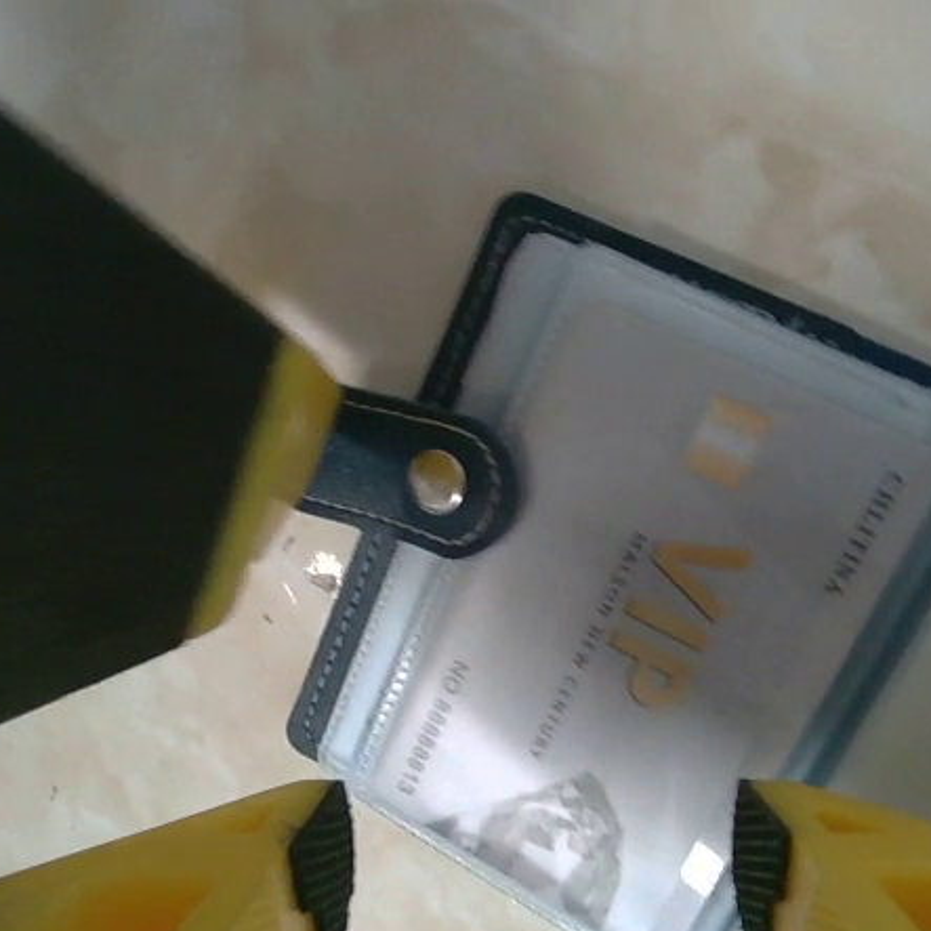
(1) Say whether the arm needs to shift left or right to align with the white-grey credit card at (707, 566).
Solution: right
(2) how far do the fingers have to go forward to get to the white-grey credit card at (707, 566)
A rough figure will do.
Solution: 0.04 metres
